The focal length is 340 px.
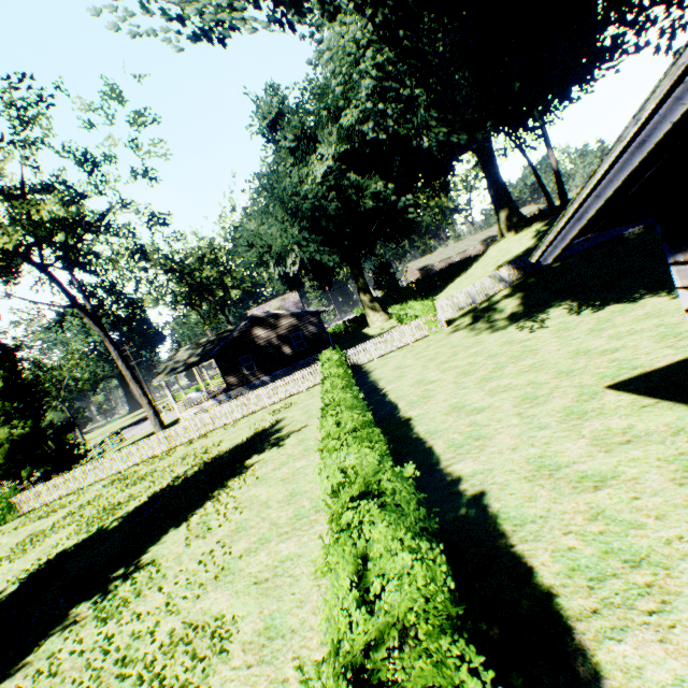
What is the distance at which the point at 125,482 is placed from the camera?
61.0 feet

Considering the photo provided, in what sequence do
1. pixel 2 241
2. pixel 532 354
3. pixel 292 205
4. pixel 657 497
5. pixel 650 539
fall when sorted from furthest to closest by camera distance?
pixel 292 205
pixel 2 241
pixel 532 354
pixel 657 497
pixel 650 539

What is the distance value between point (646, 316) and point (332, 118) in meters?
30.8

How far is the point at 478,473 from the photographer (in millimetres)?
6691

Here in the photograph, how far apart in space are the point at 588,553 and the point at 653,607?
82cm

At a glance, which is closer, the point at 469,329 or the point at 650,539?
the point at 650,539

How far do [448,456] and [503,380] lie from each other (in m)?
4.06

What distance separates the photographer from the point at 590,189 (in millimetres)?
2979

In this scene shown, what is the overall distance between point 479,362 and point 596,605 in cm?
994

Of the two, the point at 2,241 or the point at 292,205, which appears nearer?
the point at 2,241

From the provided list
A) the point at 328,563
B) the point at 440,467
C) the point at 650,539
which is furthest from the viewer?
the point at 440,467

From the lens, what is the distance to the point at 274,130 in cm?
3516

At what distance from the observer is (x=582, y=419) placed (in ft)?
22.8

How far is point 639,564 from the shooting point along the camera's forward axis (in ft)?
12.8

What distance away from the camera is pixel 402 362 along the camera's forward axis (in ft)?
60.7

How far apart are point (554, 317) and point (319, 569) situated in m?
14.9

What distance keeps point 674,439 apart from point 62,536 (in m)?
19.9

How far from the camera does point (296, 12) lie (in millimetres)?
7773

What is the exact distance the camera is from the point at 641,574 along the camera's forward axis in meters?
3.80

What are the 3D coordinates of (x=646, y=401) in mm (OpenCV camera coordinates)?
(5855, 1113, 6656)

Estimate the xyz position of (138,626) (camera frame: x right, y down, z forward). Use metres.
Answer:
(-3.94, 5.40, 6.58)

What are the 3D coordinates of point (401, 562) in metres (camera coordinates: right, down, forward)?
(0.52, 1.97, 3.10)
